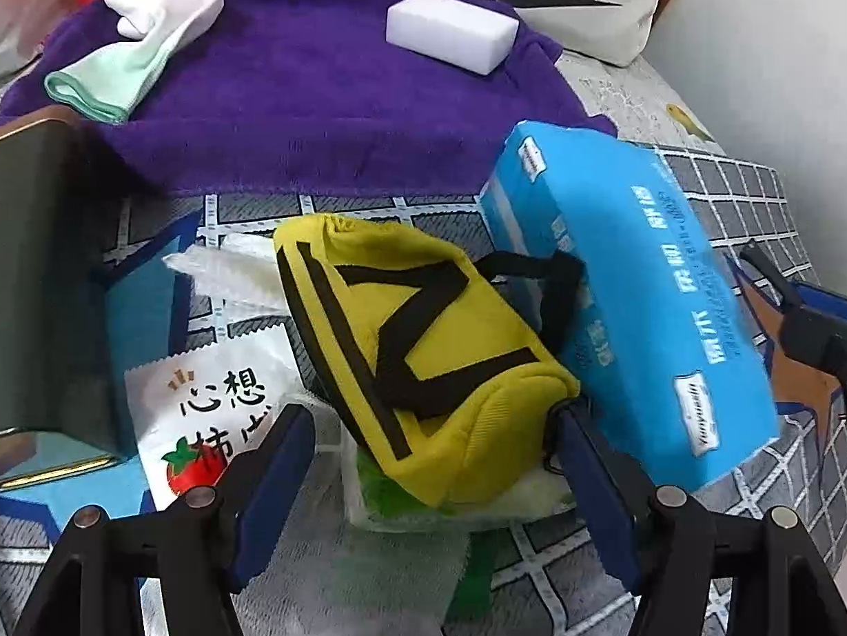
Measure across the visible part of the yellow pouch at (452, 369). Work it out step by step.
Physical span ~ 7.7 cm
Opposite edges: (308, 352), (579, 384)
Span in the image = sqrt((579 - 308)**2 + (384 - 352)**2) = 273 px
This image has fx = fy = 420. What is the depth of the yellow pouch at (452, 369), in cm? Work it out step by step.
Depth = focal length * physical span / span in the image = 420 * 7.7 / 273 = 11.8 cm
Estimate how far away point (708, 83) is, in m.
0.472
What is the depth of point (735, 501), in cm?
16.2
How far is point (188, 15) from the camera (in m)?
0.179
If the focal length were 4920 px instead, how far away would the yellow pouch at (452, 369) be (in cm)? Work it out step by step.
Depth = focal length * physical span / span in the image = 4920 * 7.7 / 273 = 138.8 cm
